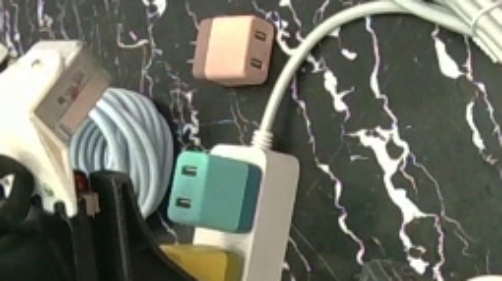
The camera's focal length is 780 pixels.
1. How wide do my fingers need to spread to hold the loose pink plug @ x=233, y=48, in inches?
Looks like 2.0 in.
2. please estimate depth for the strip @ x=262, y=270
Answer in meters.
0.455 m from the camera.
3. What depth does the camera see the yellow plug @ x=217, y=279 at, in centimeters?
Roughly 42.3 cm from the viewpoint.
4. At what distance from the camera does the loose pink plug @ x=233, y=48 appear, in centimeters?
48.5 cm, roughly.
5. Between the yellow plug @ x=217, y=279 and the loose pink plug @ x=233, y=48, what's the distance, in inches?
Best guess: 6.0 in.
